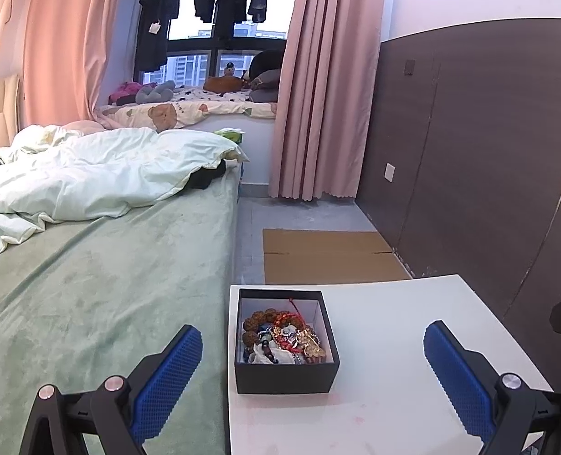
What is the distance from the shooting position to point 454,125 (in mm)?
911

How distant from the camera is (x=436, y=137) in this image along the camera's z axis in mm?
1038

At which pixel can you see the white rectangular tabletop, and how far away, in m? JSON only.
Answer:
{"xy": [387, 428], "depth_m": 0.226}

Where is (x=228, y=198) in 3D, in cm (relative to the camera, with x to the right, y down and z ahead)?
(-15.1, -8.4, 80.4)

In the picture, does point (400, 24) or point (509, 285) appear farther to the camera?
point (400, 24)

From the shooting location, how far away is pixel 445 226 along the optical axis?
0.99 metres

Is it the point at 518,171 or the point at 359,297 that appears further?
the point at 518,171

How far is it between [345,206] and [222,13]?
5.841ft

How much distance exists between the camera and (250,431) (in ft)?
0.74

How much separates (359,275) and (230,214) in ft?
2.40

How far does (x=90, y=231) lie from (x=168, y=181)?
26.5 cm

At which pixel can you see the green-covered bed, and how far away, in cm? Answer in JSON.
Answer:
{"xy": [86, 296], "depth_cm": 36.8}

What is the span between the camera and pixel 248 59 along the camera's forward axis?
232.9 centimetres

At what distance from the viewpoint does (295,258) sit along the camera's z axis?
1.32 meters

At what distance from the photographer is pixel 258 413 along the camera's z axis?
0.25m

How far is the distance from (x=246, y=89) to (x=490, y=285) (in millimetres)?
2244

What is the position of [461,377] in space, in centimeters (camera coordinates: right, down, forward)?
(5.7, 4.8, 6.6)

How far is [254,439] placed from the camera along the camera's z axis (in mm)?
218

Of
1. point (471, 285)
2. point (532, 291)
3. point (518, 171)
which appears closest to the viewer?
point (532, 291)

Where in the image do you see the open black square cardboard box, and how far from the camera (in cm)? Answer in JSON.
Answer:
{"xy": [286, 344], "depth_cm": 29.6}
